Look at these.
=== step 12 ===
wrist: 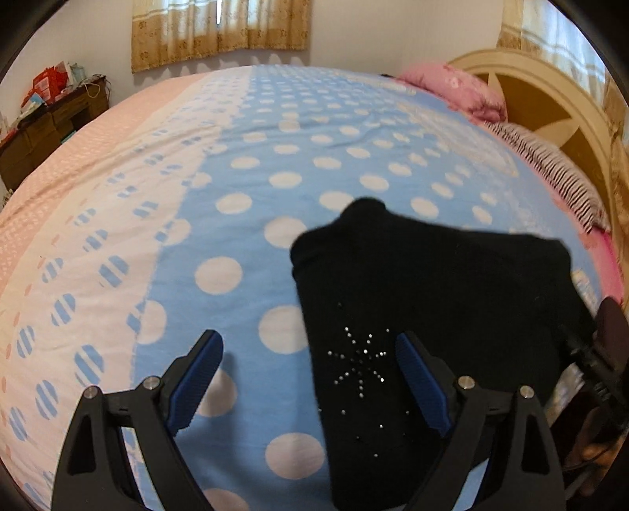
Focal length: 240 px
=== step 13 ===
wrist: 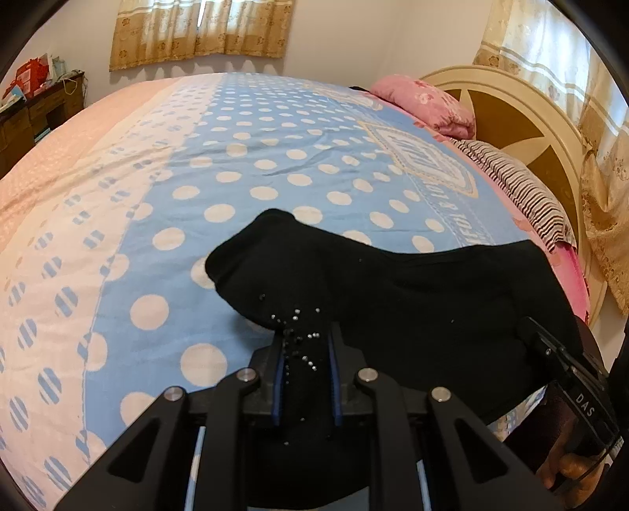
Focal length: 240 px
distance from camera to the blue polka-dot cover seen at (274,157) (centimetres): 32.2
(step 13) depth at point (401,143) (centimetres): 53.1
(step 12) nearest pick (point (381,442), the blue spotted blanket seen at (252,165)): point (381,442)
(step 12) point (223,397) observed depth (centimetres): 11.0
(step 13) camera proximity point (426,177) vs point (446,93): point (426,177)
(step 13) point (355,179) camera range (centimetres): 32.7
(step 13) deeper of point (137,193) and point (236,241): point (137,193)
